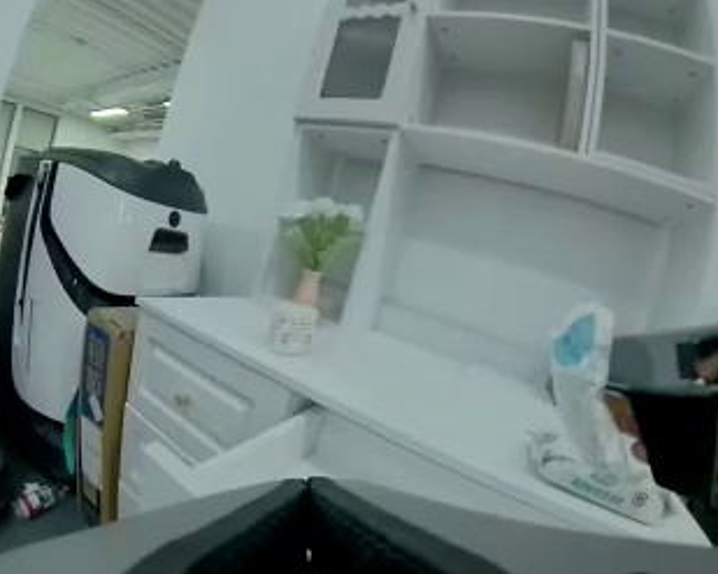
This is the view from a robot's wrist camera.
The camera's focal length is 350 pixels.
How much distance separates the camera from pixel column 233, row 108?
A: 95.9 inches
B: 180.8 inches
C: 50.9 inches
C
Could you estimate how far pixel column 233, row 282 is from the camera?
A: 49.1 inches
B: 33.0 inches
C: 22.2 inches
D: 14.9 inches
A
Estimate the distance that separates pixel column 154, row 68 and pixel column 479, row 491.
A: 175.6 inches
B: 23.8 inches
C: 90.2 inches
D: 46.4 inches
A
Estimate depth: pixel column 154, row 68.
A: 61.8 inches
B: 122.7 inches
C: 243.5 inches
B
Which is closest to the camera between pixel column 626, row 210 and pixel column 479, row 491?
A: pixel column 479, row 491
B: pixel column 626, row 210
A
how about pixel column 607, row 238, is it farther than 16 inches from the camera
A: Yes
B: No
A
